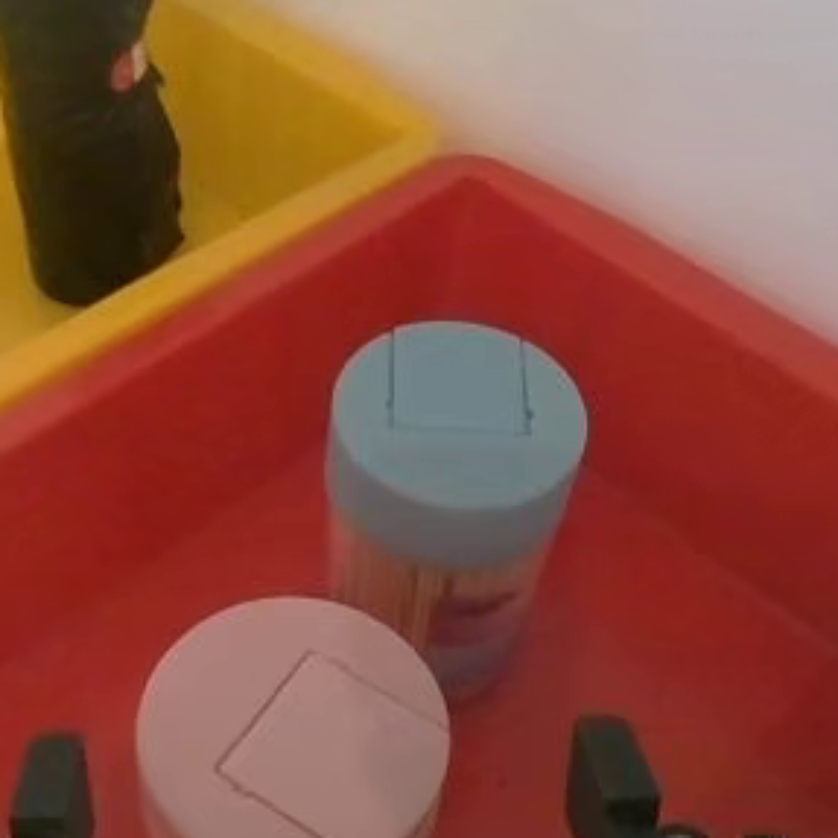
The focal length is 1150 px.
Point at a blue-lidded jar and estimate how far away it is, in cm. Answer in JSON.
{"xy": [456, 494], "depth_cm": 21.0}
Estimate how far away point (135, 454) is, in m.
0.27
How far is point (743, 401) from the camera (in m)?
0.27
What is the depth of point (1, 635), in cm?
26.6
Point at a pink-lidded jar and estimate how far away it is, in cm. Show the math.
Pixel: (290, 786)
Edge pixels: (148, 811), (447, 758)
Span in pixels = sqrt((447 - 148)^2 + (811 - 758)^2) = 304 px
Real span ≈ 4.6 cm
Depth = focal length * real span / span in pixels = 1150 * 4.6 / 304 = 17.4 cm
